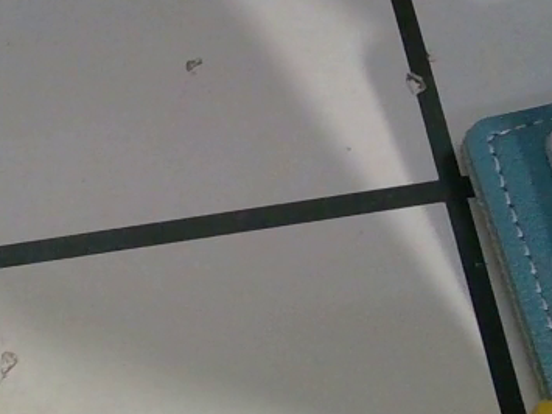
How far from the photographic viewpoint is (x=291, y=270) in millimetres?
105

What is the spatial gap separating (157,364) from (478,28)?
0.085 meters

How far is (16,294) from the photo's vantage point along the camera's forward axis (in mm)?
100

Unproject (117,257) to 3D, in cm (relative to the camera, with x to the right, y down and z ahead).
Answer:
(-2.7, 0.9, 10.3)

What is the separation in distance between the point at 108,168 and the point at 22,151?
1.6 centimetres

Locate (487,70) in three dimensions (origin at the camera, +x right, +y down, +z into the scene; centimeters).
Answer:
(3.9, -2.5, 11.8)

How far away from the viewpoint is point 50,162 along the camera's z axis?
0.352ft

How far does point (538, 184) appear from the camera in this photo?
0.349 ft

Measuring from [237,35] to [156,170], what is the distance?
3.1 cm

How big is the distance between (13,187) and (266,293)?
1.91 inches

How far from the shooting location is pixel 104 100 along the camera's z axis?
11.1cm

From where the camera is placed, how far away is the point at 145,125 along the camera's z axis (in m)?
0.111

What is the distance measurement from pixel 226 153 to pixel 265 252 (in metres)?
0.019

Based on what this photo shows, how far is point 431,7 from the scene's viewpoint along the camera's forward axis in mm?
121

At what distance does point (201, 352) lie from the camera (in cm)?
10.0

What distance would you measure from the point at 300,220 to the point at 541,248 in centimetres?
3.9

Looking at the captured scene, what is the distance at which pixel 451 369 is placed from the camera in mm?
102

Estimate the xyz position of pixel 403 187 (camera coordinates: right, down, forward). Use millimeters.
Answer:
(22, -3, 111)

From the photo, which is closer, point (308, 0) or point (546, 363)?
point (546, 363)
